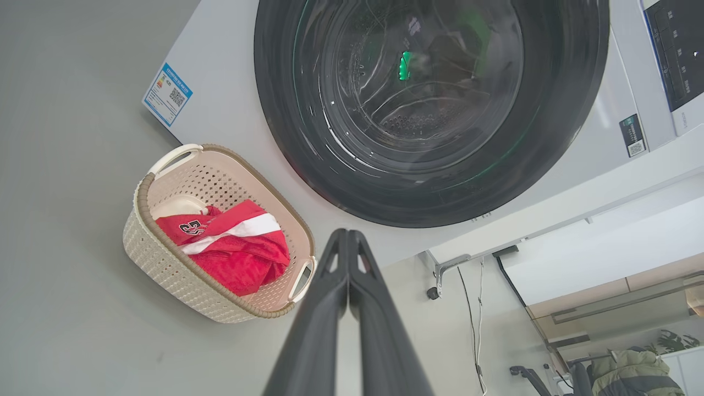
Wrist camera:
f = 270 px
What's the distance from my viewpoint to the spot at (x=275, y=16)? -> Somewhere near 14.8 in.
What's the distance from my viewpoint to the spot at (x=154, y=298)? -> Somewhere near 14.9 in.
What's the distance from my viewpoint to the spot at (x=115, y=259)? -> Somewhere near 14.0 in.
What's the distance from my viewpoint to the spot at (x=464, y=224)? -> Somewhere near 19.4 in.
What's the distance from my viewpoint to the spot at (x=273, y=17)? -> Somewhere near 14.9 in.
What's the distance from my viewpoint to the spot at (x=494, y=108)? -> Somewhere near 15.6 in.
